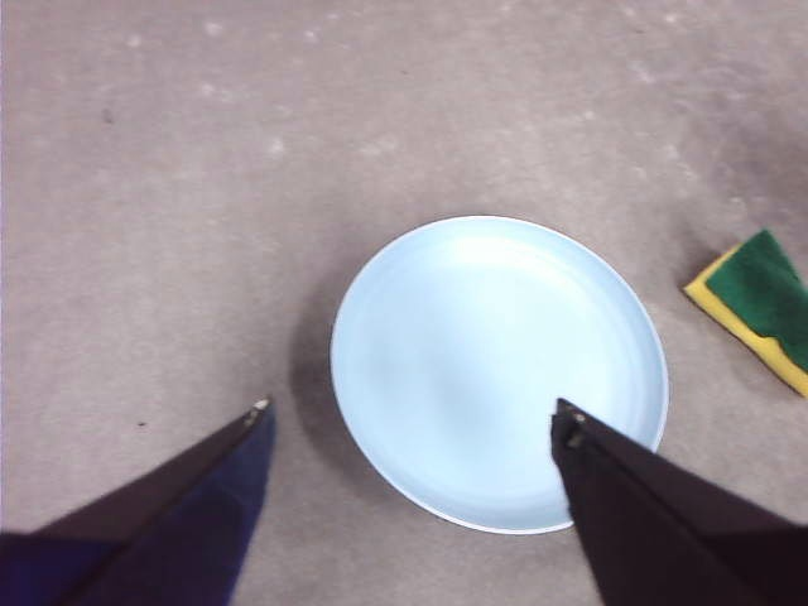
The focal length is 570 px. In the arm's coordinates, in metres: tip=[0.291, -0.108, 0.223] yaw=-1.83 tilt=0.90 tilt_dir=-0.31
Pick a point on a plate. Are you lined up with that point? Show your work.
Plate: at (499, 366)
Where the gripper would land if lowered vertically: (392, 554)
Offset right in the image ≈ 0.068 m
Offset up in the image ≈ 0.109 m
Image right, in the arm's axes = (cos(yaw), sin(yaw)) = (cos(-1.83), sin(-1.83)) = (-0.256, -0.967)
Image up, in the arm's axes = (-sin(yaw), cos(yaw)) = (0.967, -0.256)
Move = offset right · image right + offset up · image up = 0.068 · (-0.256, -0.967) + 0.109 · (0.967, -0.256) = (0.088, -0.094) m
New position = tip + move = (0.291, -0.108) + (0.088, -0.094) = (0.379, -0.202) m
Length of the move = √(0.088² + (-0.094)²) = 0.129 m
Lined up (within 0.02 m)? 0.129 ≥ 0.02, so no
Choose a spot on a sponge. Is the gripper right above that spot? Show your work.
Sponge: at (758, 304)
Where the gripper would land if lowered vertically: (392, 554)
Offset right in the image ≈ 0.237 m
Offset up in the image ≈ 0.146 m
Image right, in the arm's axes = (cos(yaw), sin(yaw)) = (cos(-1.83), sin(-1.83)) = (-0.256, -0.967)
Image up, in the arm's axes = (-sin(yaw), cos(yaw)) = (0.967, -0.256)
Move = offset right · image right + offset up · image up = 0.237 · (-0.256, -0.967) + 0.146 · (0.967, -0.256) = (0.081, -0.267) m
New position = tip + move = (0.291, -0.108) + (0.081, -0.267) = (0.372, -0.375) m
Length of the move = √(0.081² + (-0.267)²) = 0.279 m
Lined up (within 0.02 m)? 0.279 ≥ 0.02, so no
